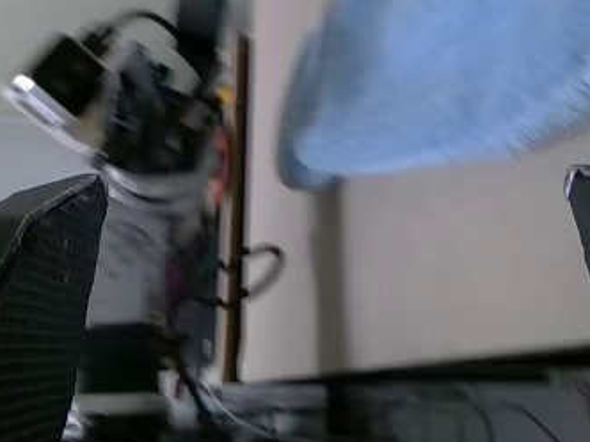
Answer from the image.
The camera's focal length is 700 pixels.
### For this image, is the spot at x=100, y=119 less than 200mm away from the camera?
Nope.

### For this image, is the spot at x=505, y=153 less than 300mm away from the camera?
Yep.

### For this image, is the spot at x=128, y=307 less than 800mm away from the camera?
Yep.

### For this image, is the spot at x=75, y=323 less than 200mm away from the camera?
Yep.

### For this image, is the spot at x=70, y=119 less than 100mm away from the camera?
Nope.

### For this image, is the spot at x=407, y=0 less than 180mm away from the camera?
Nope.

